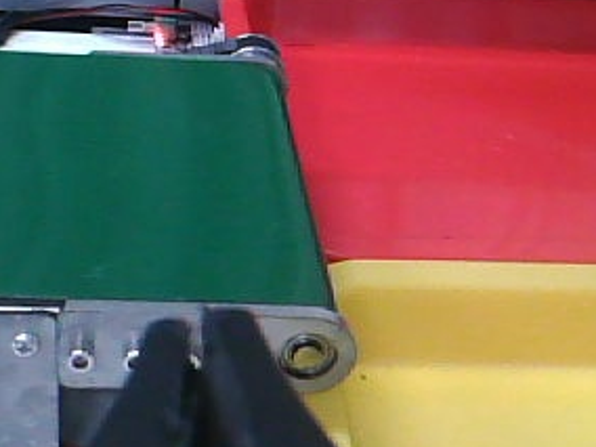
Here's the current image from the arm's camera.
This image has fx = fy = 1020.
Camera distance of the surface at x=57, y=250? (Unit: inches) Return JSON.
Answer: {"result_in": 11.8}
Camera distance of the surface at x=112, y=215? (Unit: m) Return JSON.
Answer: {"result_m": 0.317}
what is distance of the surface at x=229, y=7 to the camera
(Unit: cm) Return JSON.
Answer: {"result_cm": 55.6}
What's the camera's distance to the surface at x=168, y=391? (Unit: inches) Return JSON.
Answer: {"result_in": 3.8}
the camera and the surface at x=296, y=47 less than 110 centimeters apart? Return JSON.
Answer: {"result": true}
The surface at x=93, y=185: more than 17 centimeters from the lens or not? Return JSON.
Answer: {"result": true}
